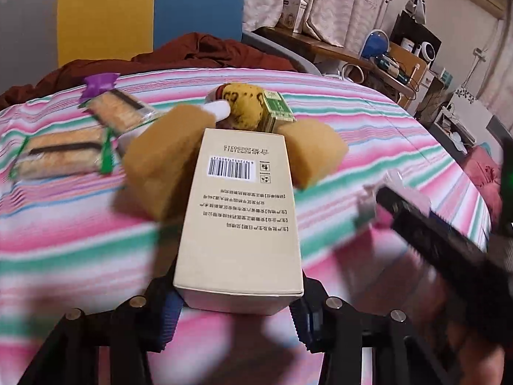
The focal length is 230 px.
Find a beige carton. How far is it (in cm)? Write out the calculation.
Pixel: (239, 214)
Edge pixels: (184, 217), (297, 227)
Apparent size = √((297 − 184)² + (227 − 217)²) = 113 px
Real size ≈ 5.0 cm
Distance from the camera = focal length × real size / apparent size = 230 × 5.0 / 113 = 10.2 cm
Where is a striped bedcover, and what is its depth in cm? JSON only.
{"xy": [53, 236], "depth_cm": 12.3}
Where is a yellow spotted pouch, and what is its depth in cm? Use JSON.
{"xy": [244, 104], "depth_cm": 21.0}
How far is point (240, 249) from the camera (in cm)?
9.0
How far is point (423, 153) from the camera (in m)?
0.337
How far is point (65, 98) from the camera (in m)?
0.249
